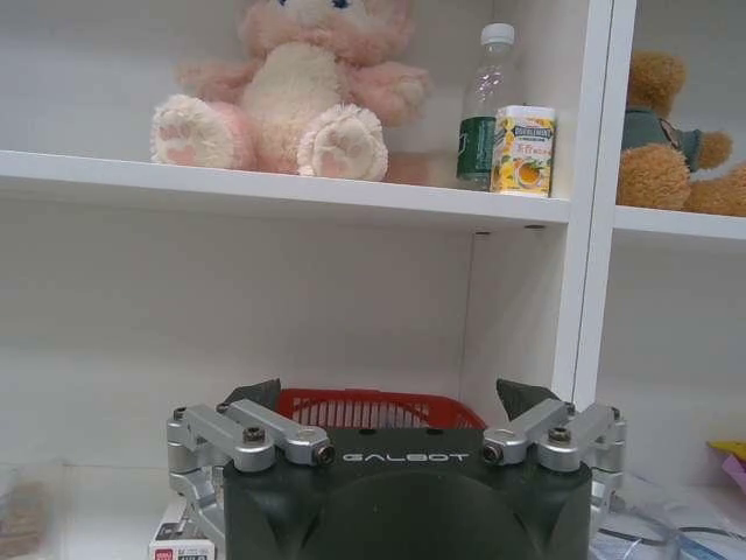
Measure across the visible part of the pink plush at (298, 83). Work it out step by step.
Actual size: about 24.1 cm
Opposite edges: (181, 75), (425, 92)
Apparent size = sqrt((425 - 181)^2 + (92 - 75)^2) = 245 px
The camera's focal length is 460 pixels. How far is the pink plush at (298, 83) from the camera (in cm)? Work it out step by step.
Distance from the camera = focal length * actual size / apparent size = 460 * 24.1 / 245 = 45.2 cm
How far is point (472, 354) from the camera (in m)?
0.562
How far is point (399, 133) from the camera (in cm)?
56.3
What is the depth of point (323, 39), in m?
0.446
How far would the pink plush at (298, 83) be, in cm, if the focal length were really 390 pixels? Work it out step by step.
Distance from the camera = focal length * actual size / apparent size = 390 * 24.1 / 245 = 38.4 cm
